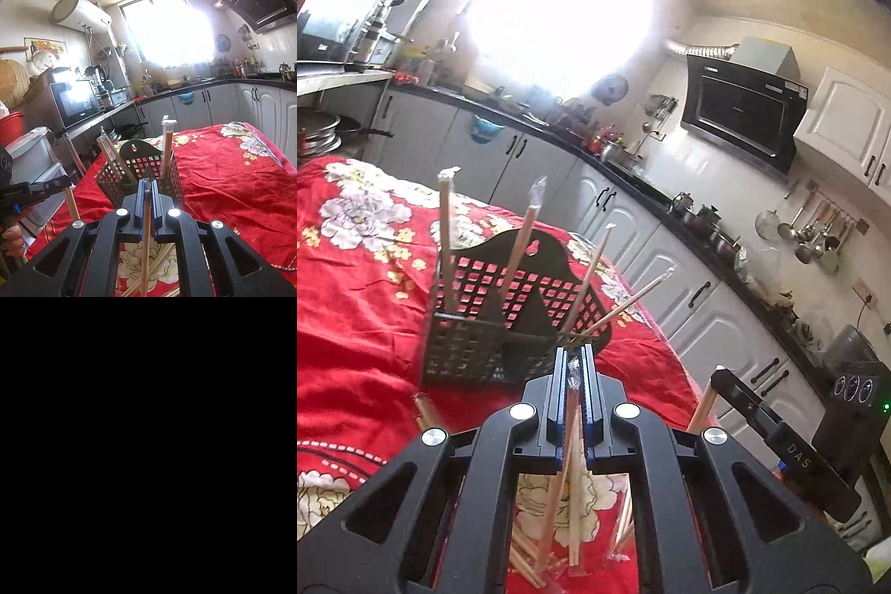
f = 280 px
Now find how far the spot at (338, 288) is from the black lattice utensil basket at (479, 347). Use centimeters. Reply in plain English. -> The straight-line distance between the black lattice utensil basket at (479, 347) and the spot at (338, 288) is 20.1 cm.
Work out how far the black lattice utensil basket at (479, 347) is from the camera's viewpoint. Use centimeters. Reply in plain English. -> Along the camera's viewing axis, the black lattice utensil basket at (479, 347) is 22.6 cm out.
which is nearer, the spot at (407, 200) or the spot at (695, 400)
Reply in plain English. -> Comparing the spot at (407, 200) with the spot at (695, 400), the nearer to the camera is the spot at (407, 200).
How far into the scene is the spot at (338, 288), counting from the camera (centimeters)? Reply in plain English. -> The distance between the lens and the spot at (338, 288) is 22.5 cm.
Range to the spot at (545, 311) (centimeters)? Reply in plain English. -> The distance between the camera and the spot at (545, 311) comes out to 26.8 cm.
